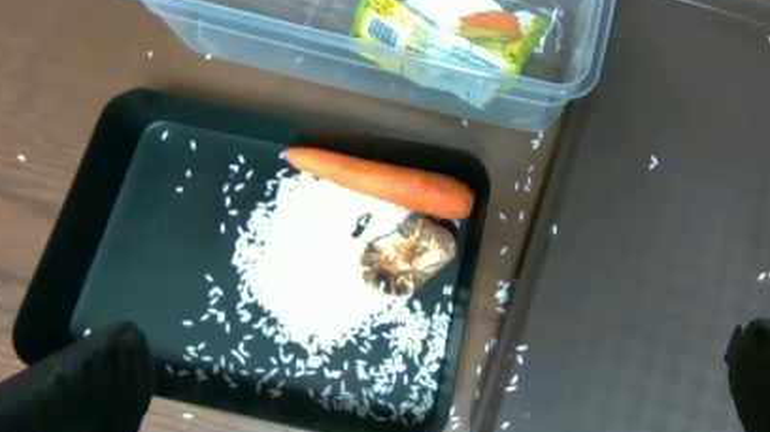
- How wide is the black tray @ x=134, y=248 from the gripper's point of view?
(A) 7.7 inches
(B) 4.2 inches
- A
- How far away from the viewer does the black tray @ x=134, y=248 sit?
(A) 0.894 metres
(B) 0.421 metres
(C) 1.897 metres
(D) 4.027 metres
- B
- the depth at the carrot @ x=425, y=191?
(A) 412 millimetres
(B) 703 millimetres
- A
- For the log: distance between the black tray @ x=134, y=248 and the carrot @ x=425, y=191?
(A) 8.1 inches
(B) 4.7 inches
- A
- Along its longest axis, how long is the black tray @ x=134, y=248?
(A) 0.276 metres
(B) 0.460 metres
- A
